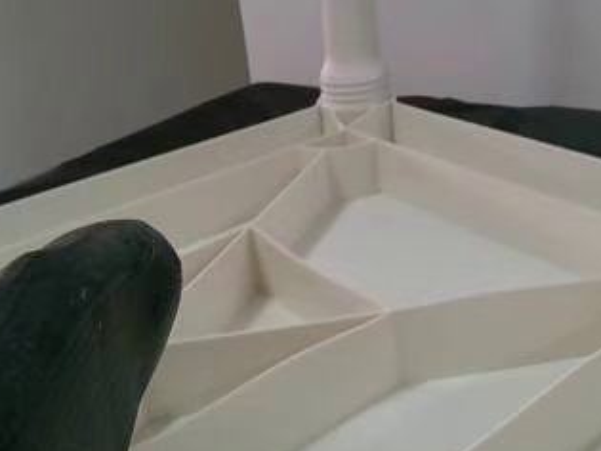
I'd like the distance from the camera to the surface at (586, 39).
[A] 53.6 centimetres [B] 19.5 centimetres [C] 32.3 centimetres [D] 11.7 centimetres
A
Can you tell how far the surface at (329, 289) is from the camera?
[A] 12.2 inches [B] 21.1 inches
A
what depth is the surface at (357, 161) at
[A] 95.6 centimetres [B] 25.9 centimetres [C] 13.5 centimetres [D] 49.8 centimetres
D
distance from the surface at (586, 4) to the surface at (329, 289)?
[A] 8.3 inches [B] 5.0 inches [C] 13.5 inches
C
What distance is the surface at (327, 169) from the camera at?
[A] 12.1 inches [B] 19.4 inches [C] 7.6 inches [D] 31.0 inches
B
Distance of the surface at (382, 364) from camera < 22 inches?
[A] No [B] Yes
B
